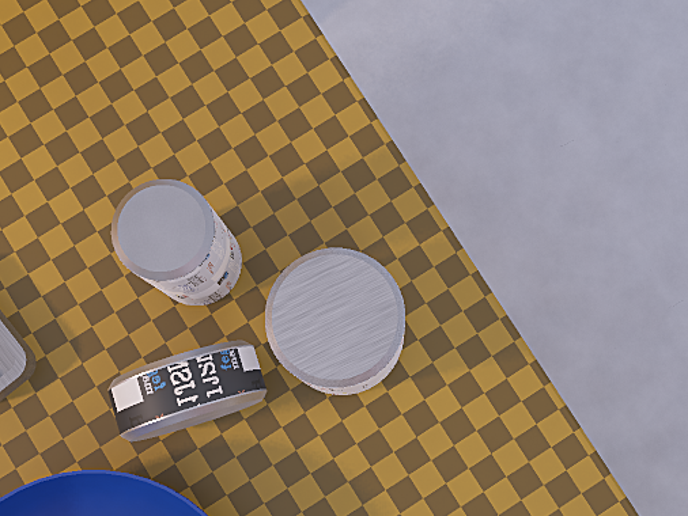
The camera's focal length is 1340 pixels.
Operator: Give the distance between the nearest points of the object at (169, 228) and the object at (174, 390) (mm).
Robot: 32 millimetres.
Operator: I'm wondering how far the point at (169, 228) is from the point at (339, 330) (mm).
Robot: 102 millimetres.
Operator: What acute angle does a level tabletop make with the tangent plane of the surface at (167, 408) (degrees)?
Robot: 10 degrees.
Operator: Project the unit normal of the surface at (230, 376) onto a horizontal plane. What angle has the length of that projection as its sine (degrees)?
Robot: 42 degrees.
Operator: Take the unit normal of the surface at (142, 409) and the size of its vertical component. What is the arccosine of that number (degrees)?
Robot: 31 degrees.
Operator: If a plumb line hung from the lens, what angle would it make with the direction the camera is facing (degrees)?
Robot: 8 degrees.
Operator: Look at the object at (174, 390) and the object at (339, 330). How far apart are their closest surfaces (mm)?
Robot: 13 millimetres.
